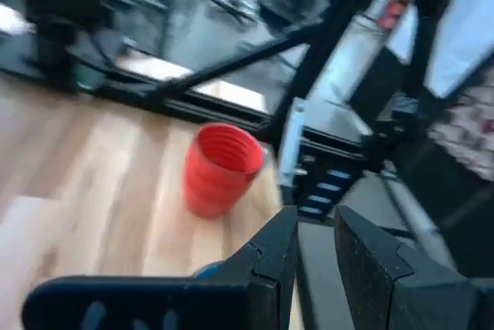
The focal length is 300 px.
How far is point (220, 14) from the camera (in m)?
3.35
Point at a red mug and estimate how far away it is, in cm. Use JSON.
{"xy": [220, 171], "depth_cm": 32.2}
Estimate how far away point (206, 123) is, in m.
0.53
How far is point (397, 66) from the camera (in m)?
2.60
